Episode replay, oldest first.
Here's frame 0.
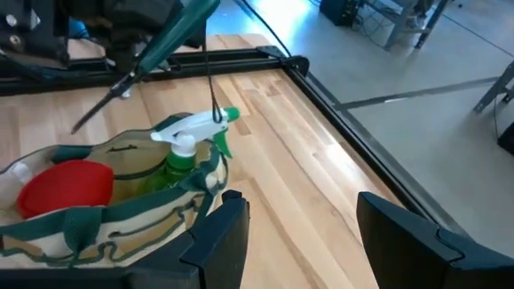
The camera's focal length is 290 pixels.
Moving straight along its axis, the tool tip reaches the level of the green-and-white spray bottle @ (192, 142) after 19 cm.
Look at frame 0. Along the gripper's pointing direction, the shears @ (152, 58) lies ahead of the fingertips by 14 cm.
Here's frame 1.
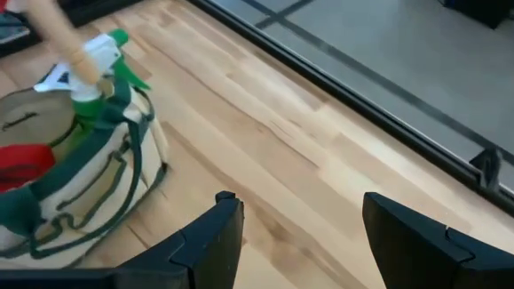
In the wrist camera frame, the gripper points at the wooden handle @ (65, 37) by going up.
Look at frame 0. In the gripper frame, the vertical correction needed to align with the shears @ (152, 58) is 5 cm up.
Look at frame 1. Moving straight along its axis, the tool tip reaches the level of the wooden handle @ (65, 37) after 11 cm.
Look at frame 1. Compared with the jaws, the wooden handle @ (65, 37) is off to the left.
